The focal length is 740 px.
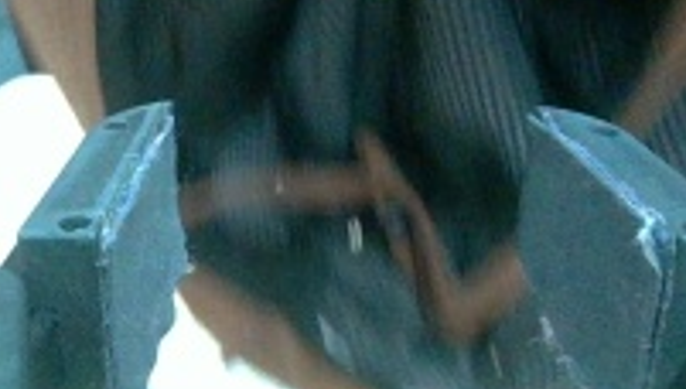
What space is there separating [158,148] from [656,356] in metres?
0.062

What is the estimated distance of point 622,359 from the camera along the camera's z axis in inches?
3.36

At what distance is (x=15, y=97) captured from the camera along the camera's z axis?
0.611 meters

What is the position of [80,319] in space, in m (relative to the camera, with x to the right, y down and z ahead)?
(-0.026, 0.012, 0.073)

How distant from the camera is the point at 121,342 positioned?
77mm

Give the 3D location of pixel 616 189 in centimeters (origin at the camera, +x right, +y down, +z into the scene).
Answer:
(3.0, -0.1, 8.5)

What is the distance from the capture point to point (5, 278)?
7.0 cm

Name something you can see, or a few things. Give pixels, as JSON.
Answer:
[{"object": "thin brown cord", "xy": [414, 226]}]

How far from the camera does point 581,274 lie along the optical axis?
93mm

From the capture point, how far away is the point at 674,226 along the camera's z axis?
3.05 inches

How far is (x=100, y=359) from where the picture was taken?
75 mm

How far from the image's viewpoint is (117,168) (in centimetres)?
8.6

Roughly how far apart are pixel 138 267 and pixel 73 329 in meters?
0.012
